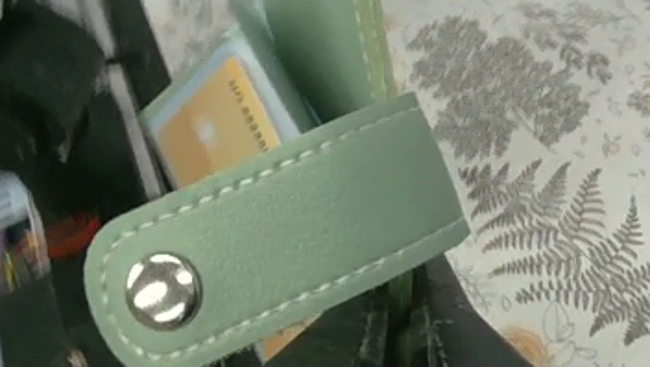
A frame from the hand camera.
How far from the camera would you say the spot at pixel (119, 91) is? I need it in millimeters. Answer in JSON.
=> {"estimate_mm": 639}
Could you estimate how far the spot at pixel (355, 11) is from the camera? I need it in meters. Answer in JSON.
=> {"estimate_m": 0.117}
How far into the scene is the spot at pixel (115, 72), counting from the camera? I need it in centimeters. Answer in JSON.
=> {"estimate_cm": 65.6}
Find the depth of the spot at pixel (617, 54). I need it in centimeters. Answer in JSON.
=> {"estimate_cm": 53.7}
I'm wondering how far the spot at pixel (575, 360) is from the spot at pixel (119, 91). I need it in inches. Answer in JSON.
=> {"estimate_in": 15.9}
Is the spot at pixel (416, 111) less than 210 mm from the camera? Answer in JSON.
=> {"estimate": true}
